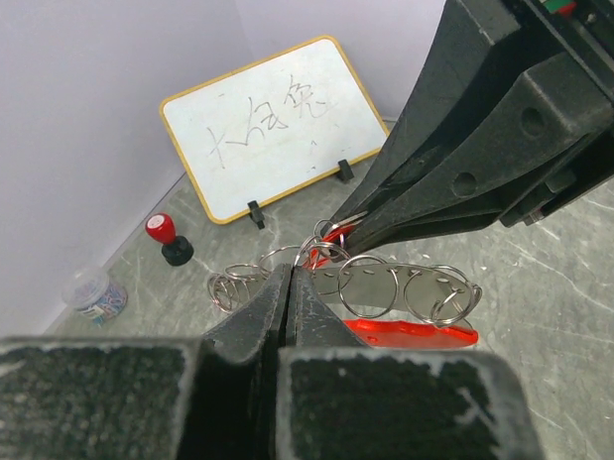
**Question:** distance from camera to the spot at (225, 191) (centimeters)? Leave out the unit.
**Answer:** 56

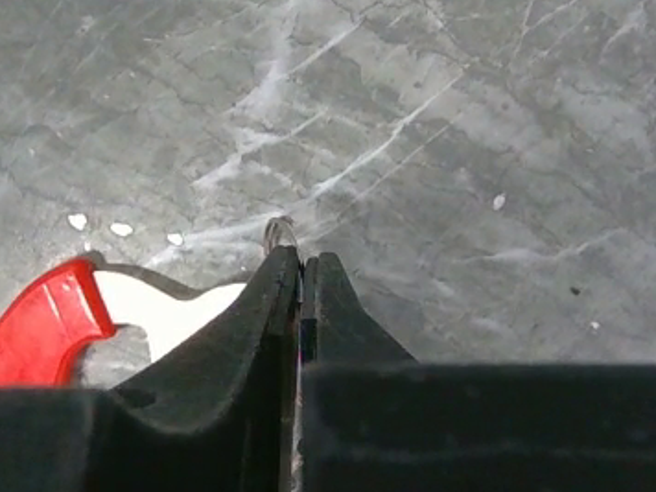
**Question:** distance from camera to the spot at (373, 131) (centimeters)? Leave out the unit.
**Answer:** 16

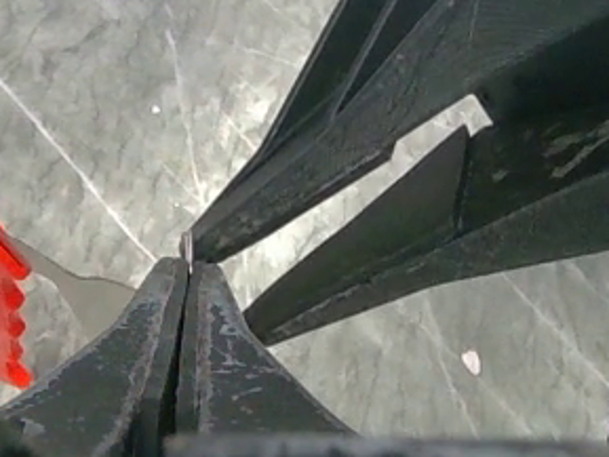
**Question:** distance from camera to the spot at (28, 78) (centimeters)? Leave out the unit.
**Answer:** 35

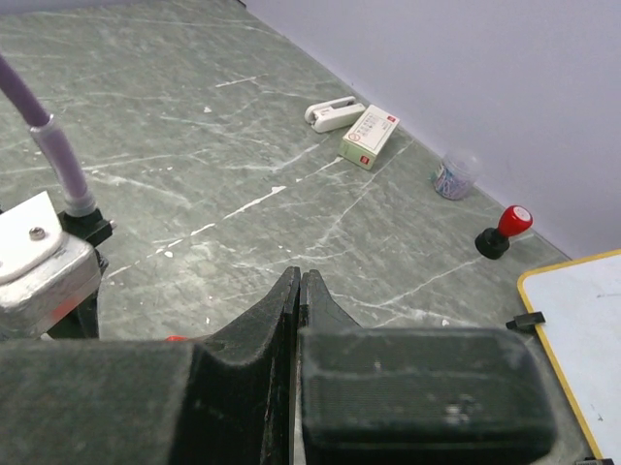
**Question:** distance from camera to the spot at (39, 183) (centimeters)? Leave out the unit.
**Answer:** 41

